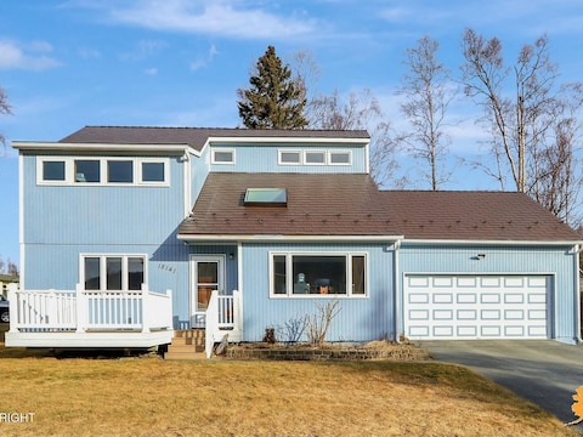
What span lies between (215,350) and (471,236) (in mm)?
7736

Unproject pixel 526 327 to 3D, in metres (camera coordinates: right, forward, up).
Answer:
(6.50, 17.25, -3.01)

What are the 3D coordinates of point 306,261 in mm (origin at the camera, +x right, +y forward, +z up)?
(382, 15785, -1078)

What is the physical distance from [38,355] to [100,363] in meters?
2.37

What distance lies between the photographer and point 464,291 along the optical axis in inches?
682

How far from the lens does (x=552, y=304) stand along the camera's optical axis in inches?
678

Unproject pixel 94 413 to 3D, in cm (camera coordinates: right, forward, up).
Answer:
(-260, 842, -257)

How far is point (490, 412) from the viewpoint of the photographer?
8.44m

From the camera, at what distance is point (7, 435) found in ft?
24.5

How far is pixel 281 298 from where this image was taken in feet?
51.2

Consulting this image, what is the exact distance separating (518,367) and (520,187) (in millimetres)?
20052

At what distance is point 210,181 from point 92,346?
716 centimetres

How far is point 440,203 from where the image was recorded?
19538 mm

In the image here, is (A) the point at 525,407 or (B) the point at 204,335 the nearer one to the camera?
(A) the point at 525,407

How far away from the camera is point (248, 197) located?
17395 millimetres

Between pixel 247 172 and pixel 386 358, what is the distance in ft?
27.9

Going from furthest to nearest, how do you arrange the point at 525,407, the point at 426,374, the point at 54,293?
the point at 54,293
the point at 426,374
the point at 525,407

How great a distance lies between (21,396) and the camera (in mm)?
9568

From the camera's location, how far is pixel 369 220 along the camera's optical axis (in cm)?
1630

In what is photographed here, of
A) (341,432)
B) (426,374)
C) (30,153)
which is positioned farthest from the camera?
(30,153)

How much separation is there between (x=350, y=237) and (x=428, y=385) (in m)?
5.68

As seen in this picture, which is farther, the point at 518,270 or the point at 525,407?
the point at 518,270

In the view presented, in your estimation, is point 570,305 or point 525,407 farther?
point 570,305
